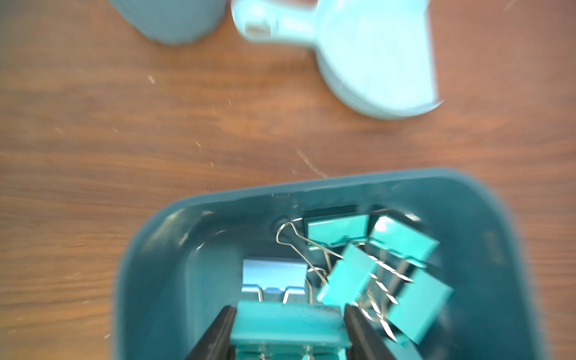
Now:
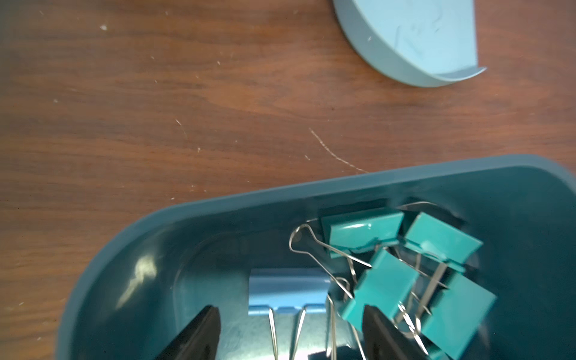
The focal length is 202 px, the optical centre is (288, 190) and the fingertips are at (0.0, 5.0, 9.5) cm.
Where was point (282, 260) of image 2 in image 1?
[270, 250]
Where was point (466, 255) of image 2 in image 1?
[423, 252]
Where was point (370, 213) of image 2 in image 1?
[342, 215]
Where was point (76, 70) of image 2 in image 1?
[131, 109]
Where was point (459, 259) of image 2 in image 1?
[418, 257]
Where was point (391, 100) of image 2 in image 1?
[363, 129]
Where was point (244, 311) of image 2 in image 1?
[238, 289]
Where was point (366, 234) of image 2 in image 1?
[338, 232]
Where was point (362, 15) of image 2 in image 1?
[334, 69]
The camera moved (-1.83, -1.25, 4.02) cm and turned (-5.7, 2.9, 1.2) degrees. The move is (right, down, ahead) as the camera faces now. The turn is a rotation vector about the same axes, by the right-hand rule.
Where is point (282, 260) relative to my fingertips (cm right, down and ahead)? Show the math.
Same point in image 1: (270, 250)
Lens distortion: small
With the camera's turn undone = (270, 250) rotated by (5.7, -2.9, -1.2) degrees = (261, 229)
Disparity in y = 229 − 260 = -31 px
Pixels from centre = 229 − 190 = 39 px
Depth = (focal length × move down − pixels from centre × move ahead) / disparity = (202 × (-1.25) − 39 × 4.02) / (-31) = (-252.5 − 156.78) / (-31) = -409.28 / (-31) = 13.2 cm
Right of the camera ≈ -0.4 cm
Down from the camera ≈ 4.2 cm
Offset = (right, down, depth) − fingertips = (-0.4, 4.2, 13.2) − (0.0, 5.0, 9.5) = (-0.4, -0.8, 3.7) cm
Between the fingers? no
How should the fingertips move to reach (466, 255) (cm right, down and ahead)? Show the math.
Same point in image 1: (423, 252)
Lens distortion: small
With the camera's turn undone = (423, 252) rotated by (5.7, -2.9, -1.2) degrees = (407, 226)
Disparity in x = 407 − 466 = -59 px
Pixels from centre = 407 − 288 = 119 px
Depth = (focal length × move right − pixels from centre × move ahead) / disparity = (202 × (-1.83) − 119 × 4.02) / (-59) = (-369.66 − 478.38) / (-59) = -848.04 / (-59) = 14.4 cm
Right of the camera ≈ 12.7 cm
Down from the camera ≈ 4.3 cm
Offset = (right, down, depth) − fingertips = (12.7, 4.3, 14.4) − (0.0, 5.0, 9.5) = (12.7, -0.7, 4.9) cm
Between the fingers? no
